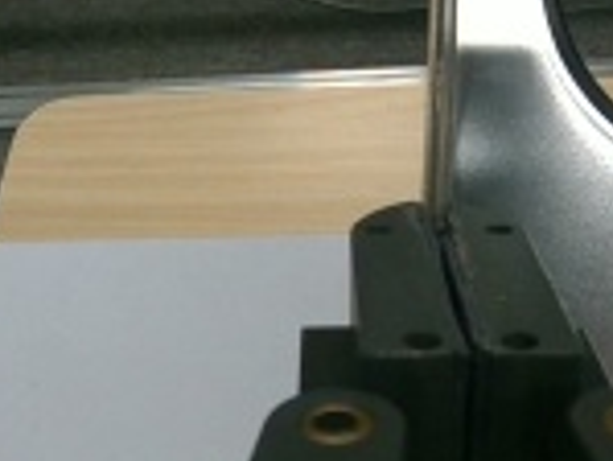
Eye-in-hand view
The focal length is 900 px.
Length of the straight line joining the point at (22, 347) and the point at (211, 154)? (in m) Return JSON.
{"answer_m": 0.119}

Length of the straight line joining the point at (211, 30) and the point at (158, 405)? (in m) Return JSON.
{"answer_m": 1.180}

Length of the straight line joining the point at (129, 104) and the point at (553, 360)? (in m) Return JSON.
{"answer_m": 0.349}

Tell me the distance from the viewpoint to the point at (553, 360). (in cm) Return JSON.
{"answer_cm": 7.5}

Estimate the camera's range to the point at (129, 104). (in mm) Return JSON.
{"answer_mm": 403}

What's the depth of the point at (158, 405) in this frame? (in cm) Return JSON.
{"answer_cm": 28.7}

